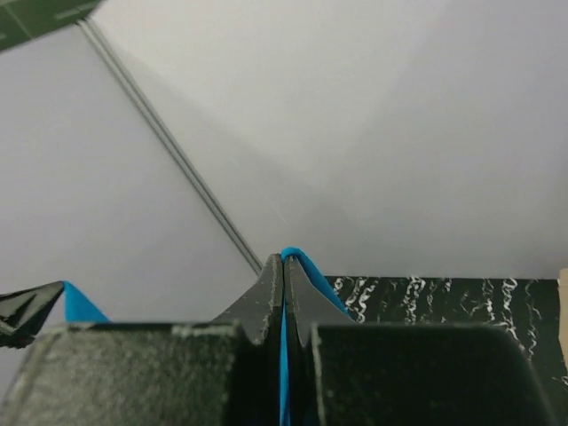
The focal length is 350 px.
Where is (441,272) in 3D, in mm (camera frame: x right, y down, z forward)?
(396, 144, 890)

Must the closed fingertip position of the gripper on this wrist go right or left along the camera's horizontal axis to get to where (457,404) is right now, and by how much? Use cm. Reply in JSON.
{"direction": "right", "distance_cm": 1.6}

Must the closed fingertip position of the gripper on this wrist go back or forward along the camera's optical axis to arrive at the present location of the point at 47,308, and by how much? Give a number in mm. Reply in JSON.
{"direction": "forward", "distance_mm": 335}

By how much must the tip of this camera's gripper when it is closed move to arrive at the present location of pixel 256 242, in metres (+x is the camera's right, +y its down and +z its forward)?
(-0.101, 0.068, 1.025)

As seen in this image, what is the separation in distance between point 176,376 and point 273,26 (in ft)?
2.37

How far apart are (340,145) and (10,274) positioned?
0.75m

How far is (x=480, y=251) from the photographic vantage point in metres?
0.79

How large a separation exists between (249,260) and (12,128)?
0.75 metres

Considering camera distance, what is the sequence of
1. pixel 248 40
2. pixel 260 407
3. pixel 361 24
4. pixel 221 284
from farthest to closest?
pixel 221 284 > pixel 248 40 > pixel 361 24 > pixel 260 407

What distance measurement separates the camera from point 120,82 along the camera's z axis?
0.93 metres

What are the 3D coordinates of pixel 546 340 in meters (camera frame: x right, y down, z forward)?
(0.497, 0.237, 0.660)

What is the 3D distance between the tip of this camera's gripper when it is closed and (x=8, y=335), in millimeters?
484

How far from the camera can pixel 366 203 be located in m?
0.84

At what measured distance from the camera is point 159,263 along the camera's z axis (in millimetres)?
977

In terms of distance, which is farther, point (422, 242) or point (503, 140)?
point (422, 242)

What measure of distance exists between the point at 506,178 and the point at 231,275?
83.6 centimetres

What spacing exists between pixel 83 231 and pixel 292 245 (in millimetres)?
575

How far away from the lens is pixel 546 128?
0.56 meters

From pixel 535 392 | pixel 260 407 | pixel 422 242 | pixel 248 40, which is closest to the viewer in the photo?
pixel 535 392

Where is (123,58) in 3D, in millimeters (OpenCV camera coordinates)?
(-417, -405, 877)

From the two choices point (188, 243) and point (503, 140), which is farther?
point (188, 243)

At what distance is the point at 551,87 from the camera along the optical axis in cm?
52.5

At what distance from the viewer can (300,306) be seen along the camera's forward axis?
0.294ft

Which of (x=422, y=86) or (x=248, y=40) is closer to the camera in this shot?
(x=422, y=86)

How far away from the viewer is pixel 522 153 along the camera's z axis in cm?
60.8

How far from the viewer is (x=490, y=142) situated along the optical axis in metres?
0.62

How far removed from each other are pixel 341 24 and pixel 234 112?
333 millimetres
